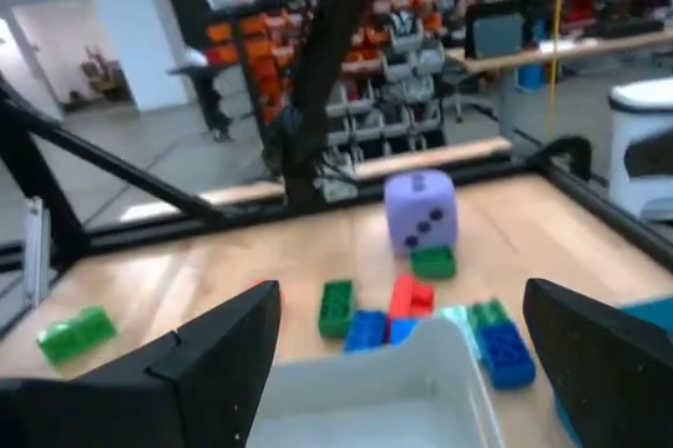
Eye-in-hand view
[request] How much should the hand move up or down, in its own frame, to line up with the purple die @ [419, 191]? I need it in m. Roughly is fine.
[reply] Down 0.07m
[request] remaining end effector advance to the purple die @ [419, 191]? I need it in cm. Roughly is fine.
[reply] Around 34cm
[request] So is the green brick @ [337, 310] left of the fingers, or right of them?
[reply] Left
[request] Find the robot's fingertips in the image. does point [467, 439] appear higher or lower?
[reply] Lower
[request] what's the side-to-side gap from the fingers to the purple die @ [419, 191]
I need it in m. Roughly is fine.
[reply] Right 0.05m
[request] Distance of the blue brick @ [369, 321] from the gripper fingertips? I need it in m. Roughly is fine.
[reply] Around 0.26m
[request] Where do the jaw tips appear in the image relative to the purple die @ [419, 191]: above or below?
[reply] Below
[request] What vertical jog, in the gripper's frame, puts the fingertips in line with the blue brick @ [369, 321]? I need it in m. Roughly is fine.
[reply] Down 0.15m
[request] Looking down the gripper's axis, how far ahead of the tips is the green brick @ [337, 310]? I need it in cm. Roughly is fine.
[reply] Around 24cm
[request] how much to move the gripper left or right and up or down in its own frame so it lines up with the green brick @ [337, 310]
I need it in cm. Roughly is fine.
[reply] Left 4cm, down 16cm
